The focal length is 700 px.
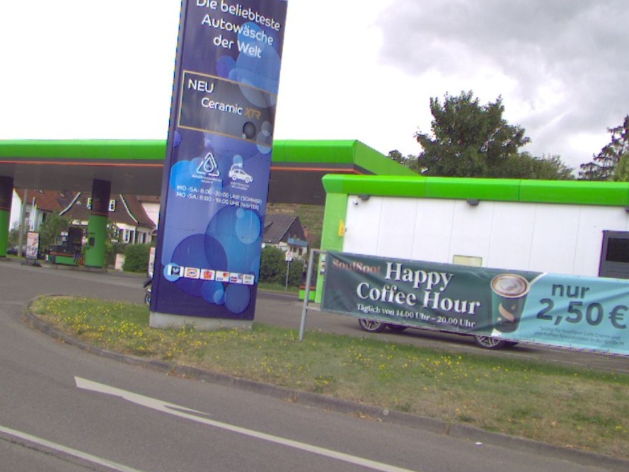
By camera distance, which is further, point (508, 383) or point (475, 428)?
point (508, 383)

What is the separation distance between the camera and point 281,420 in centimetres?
773

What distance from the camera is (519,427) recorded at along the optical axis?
795cm

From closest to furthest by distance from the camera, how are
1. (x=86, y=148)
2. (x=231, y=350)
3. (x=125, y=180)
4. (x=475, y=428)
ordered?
(x=475, y=428) < (x=231, y=350) < (x=86, y=148) < (x=125, y=180)

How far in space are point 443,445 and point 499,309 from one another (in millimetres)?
3602

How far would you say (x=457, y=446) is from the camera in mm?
7523

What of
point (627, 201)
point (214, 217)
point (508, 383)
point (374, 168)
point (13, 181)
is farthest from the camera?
point (13, 181)

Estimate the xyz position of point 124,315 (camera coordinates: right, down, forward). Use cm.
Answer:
(-381, 153, 1368)

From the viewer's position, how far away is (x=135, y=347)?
10.8 metres

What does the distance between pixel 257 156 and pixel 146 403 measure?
6558mm

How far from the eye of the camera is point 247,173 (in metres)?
13.2

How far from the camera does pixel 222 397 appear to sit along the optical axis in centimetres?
872

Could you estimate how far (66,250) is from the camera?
1281 inches

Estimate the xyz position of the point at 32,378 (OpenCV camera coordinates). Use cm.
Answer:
(-351, 170, 834)

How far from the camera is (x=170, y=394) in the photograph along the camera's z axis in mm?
8459

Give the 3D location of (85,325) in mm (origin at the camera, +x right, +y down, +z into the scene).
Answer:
(-4127, 1544, 12247)

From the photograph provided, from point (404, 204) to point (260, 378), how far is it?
535 inches

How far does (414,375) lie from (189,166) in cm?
558

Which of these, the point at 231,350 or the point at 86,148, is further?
the point at 86,148

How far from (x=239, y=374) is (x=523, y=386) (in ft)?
12.6

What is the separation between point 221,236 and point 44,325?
3555 mm

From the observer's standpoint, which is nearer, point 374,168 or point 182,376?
point 182,376

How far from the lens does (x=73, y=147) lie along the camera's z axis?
29067 mm
